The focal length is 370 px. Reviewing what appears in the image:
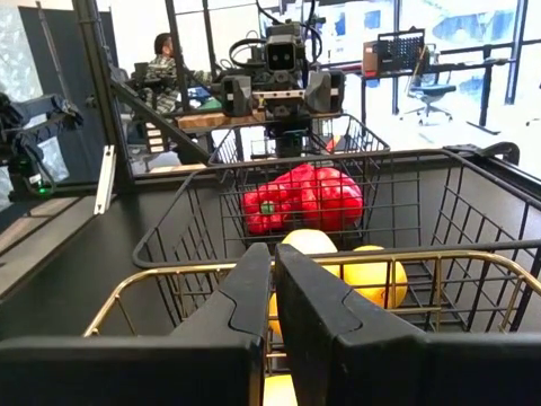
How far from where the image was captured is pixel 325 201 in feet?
1.607

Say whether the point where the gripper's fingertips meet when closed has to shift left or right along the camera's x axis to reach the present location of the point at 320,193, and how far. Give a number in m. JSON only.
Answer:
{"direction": "right", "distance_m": 0.062}

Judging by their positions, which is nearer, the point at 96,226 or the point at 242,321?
the point at 242,321

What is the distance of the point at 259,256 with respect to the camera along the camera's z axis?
0.094 m

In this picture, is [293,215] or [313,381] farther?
[293,215]

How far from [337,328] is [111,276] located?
0.450 meters

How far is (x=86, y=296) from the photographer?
16.35 inches

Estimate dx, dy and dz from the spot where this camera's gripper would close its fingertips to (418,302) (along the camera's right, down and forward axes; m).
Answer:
(0.138, 0.077, 0.250)

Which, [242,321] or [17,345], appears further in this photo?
[242,321]

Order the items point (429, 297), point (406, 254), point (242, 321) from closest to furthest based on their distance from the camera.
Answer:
point (242, 321) < point (406, 254) < point (429, 297)

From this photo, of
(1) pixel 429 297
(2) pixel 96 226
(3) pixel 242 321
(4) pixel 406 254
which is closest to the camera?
(3) pixel 242 321

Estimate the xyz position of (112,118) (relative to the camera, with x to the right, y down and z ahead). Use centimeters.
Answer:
(-32.5, -17.2, 72.8)

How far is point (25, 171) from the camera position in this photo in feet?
2.655

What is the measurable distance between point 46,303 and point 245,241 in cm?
25.6

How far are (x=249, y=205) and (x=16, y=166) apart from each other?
0.628 meters

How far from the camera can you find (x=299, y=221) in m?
0.516

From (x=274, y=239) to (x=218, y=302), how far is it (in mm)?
440

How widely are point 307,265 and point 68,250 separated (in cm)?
55.6

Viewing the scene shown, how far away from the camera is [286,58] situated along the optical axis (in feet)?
1.835

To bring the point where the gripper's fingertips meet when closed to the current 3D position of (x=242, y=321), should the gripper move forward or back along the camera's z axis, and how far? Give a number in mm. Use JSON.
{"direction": "back", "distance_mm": 48}

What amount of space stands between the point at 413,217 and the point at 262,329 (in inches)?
20.86

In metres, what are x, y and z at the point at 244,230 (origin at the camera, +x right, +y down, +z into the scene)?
(-0.039, 0.040, 0.531)

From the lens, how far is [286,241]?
0.376 m

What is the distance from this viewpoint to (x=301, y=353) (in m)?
0.078

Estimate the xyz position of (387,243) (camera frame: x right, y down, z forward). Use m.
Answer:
(0.149, 0.052, 0.482)

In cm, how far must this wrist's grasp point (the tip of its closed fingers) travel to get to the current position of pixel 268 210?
41.2

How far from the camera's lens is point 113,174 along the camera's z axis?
731 mm
